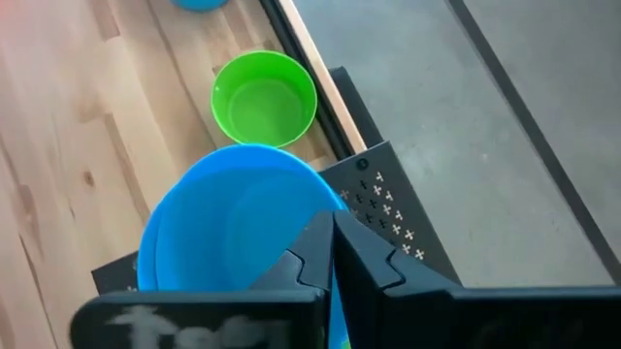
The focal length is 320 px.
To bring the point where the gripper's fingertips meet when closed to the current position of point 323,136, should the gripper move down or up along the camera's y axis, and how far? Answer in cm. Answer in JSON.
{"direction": "up", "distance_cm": 6.6}

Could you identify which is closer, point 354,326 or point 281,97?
point 354,326

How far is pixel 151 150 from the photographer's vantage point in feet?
1.230

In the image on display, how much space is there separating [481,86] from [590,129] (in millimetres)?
563

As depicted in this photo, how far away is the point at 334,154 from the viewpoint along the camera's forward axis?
0.401 metres

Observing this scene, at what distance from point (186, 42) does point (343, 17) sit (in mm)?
1207

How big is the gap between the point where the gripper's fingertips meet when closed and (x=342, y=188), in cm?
12.7

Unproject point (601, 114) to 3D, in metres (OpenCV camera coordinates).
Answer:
(1.397, -0.279, 1.496)

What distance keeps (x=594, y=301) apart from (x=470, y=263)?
1.437 metres

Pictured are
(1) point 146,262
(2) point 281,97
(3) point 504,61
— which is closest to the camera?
(1) point 146,262

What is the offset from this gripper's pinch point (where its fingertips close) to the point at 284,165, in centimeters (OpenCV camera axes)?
(-2.4, -2.3, 7.0)

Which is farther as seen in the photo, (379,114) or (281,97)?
(379,114)

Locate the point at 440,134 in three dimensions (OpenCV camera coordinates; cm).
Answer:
(57.2, -17.1, 137.9)

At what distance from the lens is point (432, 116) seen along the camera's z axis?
4.568 feet

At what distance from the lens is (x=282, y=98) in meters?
0.402

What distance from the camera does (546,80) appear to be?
1503mm

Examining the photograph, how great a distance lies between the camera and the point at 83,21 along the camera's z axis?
1.301ft

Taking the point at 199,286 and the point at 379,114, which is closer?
the point at 199,286

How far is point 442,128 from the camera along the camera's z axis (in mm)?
1387

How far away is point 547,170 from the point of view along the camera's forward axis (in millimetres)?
1409

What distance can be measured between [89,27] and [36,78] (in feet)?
0.290

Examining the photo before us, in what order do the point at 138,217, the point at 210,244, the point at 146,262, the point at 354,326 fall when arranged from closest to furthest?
the point at 354,326, the point at 146,262, the point at 210,244, the point at 138,217

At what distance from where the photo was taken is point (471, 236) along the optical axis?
1.304 meters

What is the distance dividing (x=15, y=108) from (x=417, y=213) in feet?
1.500

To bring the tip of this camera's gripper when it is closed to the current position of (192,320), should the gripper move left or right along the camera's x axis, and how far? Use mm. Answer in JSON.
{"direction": "left", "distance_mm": 23}

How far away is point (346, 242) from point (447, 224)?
1356 millimetres

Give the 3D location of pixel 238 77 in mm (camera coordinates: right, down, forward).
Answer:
(-86, -116, 381)
